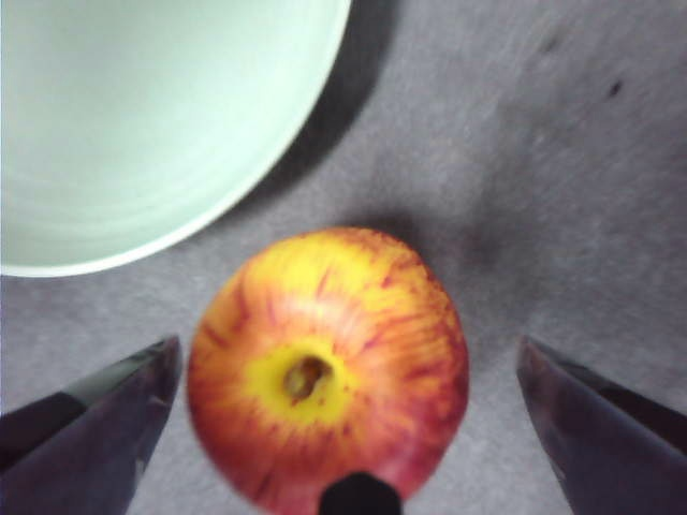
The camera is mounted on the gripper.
the point at 596,246 range from camera - 160 mm
nearer to lens (the point at 30,378 / the apple at 327,365) - the apple at 327,365
depth to the point at 374,107 - 165 mm
